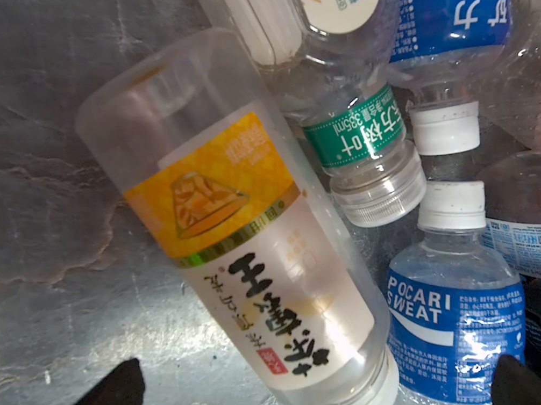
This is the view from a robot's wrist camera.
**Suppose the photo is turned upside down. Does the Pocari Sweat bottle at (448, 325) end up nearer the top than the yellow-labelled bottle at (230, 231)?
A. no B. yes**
B

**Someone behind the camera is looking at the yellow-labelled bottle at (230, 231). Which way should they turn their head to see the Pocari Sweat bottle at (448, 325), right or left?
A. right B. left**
A

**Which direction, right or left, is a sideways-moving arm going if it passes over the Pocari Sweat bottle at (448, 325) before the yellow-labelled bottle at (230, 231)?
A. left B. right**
A

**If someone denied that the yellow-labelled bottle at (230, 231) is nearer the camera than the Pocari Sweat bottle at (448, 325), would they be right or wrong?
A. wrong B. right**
A

